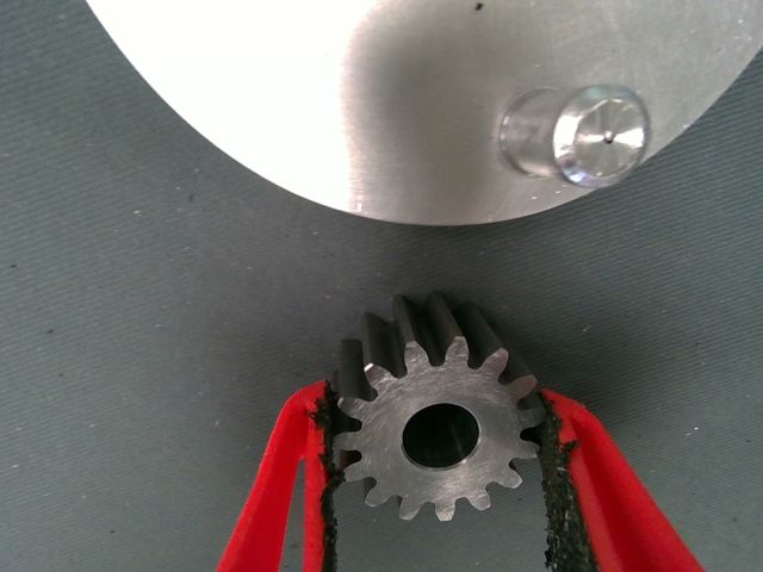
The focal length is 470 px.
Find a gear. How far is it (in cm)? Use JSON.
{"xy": [433, 393], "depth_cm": 8.3}
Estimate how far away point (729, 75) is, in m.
0.09
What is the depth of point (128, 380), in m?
0.11
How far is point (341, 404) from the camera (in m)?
0.08
